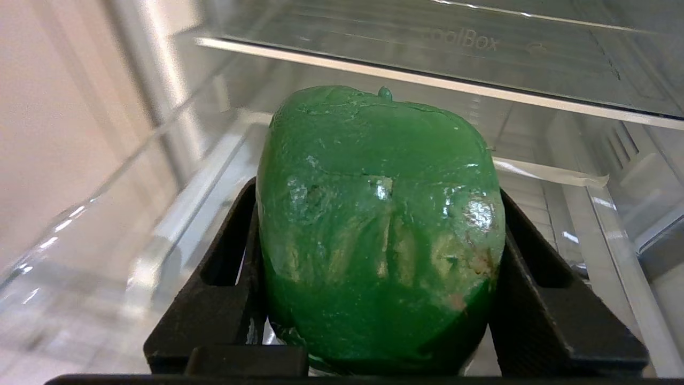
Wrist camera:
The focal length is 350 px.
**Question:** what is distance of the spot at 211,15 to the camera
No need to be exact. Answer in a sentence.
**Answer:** From the viewpoint of this photo, the spot at 211,15 is 0.34 meters away.

